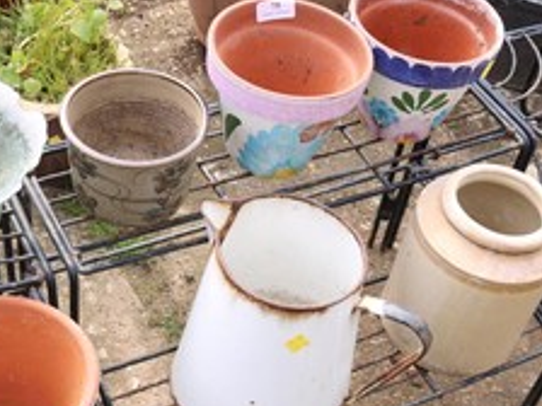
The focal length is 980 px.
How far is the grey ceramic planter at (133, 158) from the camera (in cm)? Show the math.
Edges: (133, 67), (133, 229)
Actual size ≈ 25.9 cm
Size in the image = 229 - 67 = 162 px
Depth = focal length × actual size / size in the image = 980 × 25.9 / 162 = 156.7 cm
